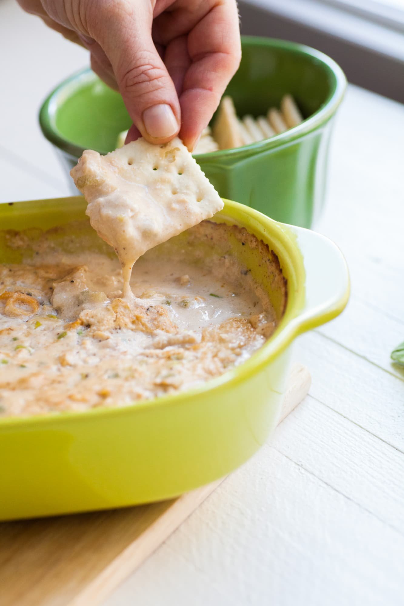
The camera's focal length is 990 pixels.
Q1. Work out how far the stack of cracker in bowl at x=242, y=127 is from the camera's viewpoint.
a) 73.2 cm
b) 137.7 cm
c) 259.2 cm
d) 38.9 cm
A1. a

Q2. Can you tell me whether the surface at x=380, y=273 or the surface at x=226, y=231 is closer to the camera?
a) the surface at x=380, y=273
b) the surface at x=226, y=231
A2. b

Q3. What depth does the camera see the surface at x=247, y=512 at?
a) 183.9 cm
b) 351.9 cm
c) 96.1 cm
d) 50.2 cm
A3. d

